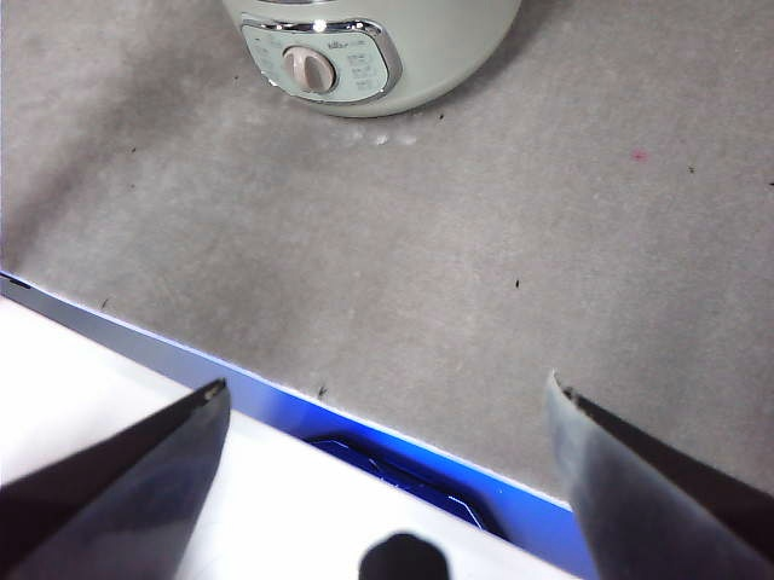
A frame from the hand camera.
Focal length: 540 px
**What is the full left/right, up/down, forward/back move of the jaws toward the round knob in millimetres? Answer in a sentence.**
That's 61 millimetres left, 77 millimetres up and 311 millimetres forward.

